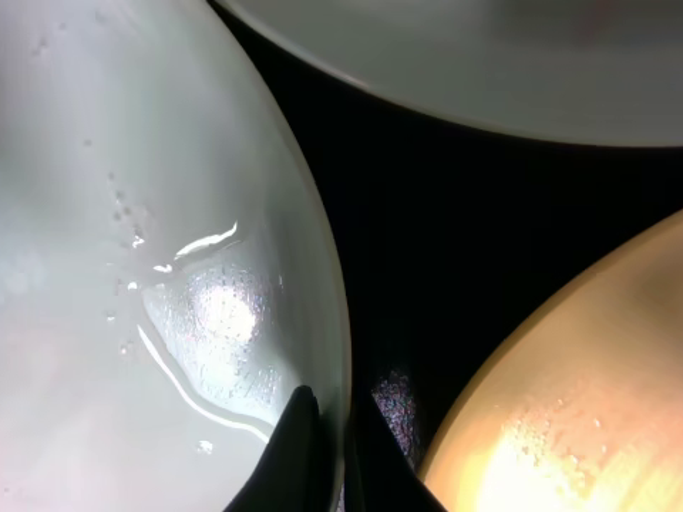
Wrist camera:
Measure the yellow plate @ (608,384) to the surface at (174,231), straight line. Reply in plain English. The yellow plate @ (608,384) and the surface at (174,231) sit about 95 mm from each other.
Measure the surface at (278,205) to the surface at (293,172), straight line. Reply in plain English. The surface at (278,205) and the surface at (293,172) sit about 7 mm from each other.
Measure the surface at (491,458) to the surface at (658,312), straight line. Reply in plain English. The surface at (491,458) and the surface at (658,312) sit about 45 mm from each other.
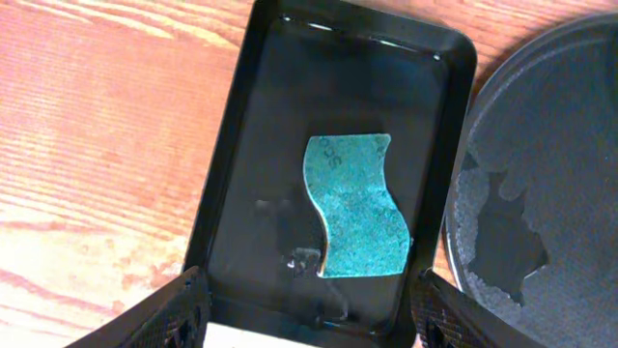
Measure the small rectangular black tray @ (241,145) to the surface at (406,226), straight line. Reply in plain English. The small rectangular black tray @ (241,145) and the surface at (406,226) sit about 159 mm from each other.
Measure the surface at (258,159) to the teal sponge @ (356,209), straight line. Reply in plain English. The surface at (258,159) and the teal sponge @ (356,209) sit about 96 mm from each other.
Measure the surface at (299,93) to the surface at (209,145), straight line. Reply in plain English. The surface at (299,93) and the surface at (209,145) sit about 94 mm from each other.
